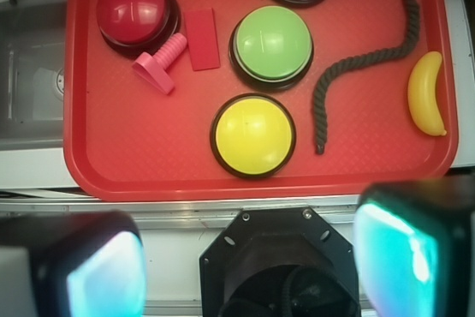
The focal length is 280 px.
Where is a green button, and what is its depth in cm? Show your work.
Pixel: (275, 44)
Endpoints: (244, 17), (300, 73)
Apparent span = sqrt((300 - 244)^2 + (73 - 17)^2) = 79 px
Real span: about 7.7 cm
Depth = focal length * real span / apparent span = 280 * 7.7 / 79 = 27.3 cm
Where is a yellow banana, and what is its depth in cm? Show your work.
Pixel: (427, 93)
Endpoints: (423, 56), (428, 135)
Apparent span = sqrt((428 - 423)^2 + (135 - 56)^2) = 79 px
Real span: about 8.3 cm
Depth = focal length * real span / apparent span = 280 * 8.3 / 79 = 29.4 cm
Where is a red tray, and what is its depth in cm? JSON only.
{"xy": [147, 158], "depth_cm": 29.5}
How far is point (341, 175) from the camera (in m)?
0.29
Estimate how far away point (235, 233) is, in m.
0.28
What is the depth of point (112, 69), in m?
0.30
